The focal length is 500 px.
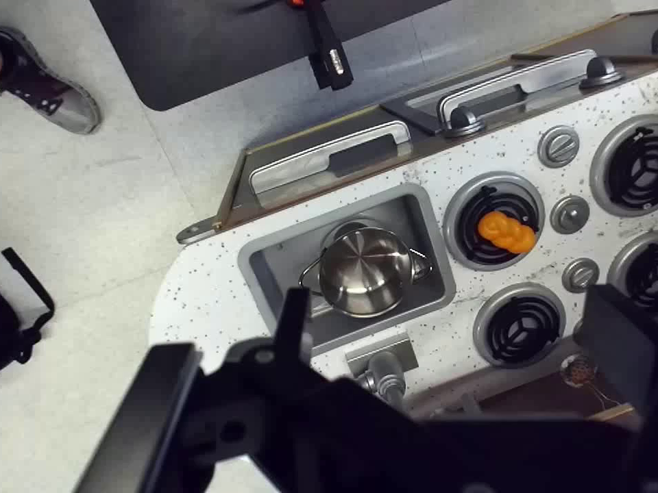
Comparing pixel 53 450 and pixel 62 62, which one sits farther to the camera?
pixel 53 450

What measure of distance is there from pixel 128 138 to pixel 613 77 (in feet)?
3.108

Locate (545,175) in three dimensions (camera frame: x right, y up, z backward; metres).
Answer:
(0.275, 0.090, -0.623)

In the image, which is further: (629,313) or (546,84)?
(546,84)

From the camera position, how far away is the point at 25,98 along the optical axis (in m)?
1.008

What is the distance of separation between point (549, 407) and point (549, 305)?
146mm

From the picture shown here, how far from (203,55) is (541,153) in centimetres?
41.1

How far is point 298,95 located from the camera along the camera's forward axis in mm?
1153

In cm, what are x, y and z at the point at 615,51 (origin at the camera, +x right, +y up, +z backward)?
(44.1, 30.1, -74.7)

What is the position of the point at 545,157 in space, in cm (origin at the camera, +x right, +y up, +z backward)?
(27.1, 11.2, -61.4)

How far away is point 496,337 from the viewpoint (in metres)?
0.697

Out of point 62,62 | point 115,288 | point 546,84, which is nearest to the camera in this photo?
point 546,84

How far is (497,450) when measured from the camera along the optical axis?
8.4 cm

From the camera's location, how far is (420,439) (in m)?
0.078

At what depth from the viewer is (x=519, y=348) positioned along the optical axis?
0.705 metres

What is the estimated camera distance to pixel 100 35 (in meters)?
1.055

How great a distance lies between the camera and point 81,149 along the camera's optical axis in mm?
1128

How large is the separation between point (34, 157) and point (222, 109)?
0.409 metres

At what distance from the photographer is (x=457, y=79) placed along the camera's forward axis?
3.600 feet

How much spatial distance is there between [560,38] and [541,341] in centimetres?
78.9

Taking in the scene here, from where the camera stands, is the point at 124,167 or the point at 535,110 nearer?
the point at 535,110

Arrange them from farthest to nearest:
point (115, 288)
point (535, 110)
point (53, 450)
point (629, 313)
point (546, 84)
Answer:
point (53, 450), point (115, 288), point (546, 84), point (535, 110), point (629, 313)

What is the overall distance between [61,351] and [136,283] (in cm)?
26.3
